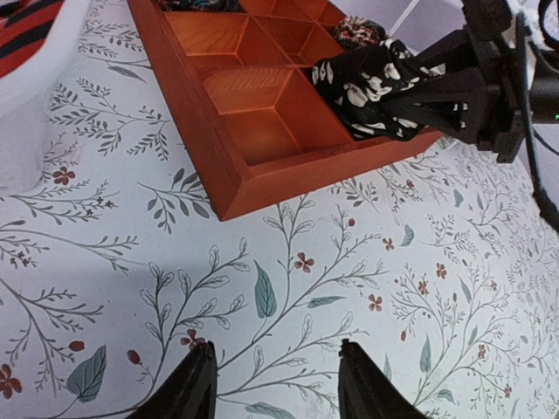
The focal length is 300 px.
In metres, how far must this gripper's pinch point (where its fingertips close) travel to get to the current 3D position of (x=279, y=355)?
0.072

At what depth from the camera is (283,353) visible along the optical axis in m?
0.158

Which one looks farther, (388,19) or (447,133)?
(388,19)

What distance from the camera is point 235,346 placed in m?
0.150

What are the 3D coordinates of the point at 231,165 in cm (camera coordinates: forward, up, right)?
(15.2, 2.1, -2.4)

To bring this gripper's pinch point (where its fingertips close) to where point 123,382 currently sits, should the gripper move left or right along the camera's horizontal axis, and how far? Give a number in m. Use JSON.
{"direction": "left", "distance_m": 0.077}

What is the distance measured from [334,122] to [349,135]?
15mm

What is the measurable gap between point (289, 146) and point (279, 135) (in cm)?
1.2

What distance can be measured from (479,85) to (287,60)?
14.4cm

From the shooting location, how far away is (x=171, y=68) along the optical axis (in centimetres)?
18.8

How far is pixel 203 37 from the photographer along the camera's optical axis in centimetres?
23.7

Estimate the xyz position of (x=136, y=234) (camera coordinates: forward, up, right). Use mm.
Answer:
(159, -17, -81)

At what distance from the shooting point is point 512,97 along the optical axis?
0.135 meters

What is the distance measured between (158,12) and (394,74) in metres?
0.186

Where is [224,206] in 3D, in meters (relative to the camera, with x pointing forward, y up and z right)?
(0.173, -0.001, -0.030)

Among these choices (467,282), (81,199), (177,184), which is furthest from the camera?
(467,282)

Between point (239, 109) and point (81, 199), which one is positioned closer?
point (81, 199)

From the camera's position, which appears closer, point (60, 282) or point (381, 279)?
point (60, 282)

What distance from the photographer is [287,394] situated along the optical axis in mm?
146

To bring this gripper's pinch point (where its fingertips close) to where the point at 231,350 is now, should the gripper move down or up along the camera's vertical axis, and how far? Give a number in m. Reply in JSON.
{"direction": "down", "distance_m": 0.027}

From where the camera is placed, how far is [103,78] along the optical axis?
202 millimetres

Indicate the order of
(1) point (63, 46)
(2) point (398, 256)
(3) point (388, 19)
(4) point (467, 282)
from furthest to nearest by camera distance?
(3) point (388, 19) → (4) point (467, 282) → (2) point (398, 256) → (1) point (63, 46)

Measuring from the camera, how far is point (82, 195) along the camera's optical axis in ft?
0.509

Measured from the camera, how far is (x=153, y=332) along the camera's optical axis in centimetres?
13.7

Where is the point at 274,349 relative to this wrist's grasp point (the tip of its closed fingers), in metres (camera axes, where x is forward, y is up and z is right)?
(0.064, -0.031, -0.002)

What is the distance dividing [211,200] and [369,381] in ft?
0.479

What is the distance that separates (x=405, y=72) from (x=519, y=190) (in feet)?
1.588
